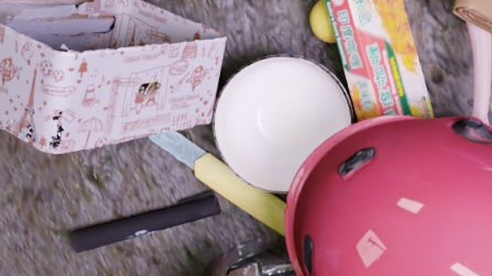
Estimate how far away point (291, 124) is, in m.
0.829
